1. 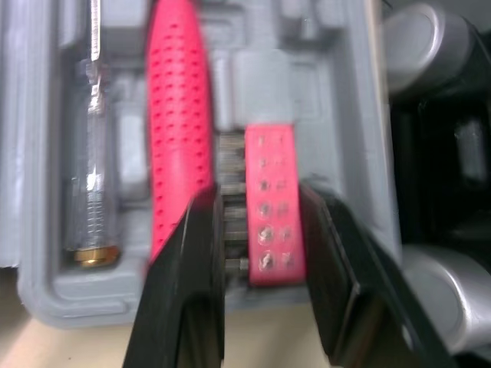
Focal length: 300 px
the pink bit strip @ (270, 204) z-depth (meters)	0.091
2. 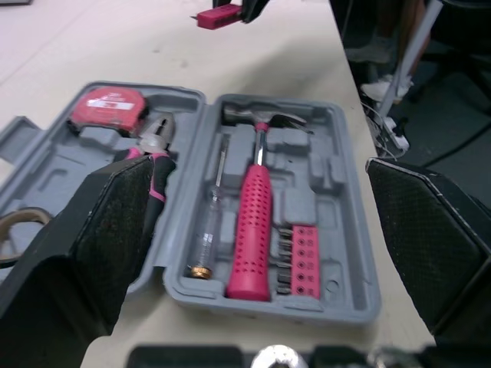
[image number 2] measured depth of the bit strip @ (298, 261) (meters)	0.176
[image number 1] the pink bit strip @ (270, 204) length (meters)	0.051
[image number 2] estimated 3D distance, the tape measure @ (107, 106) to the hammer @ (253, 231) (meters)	0.172
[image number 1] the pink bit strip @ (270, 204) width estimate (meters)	0.015
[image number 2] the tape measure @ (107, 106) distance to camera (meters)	0.259
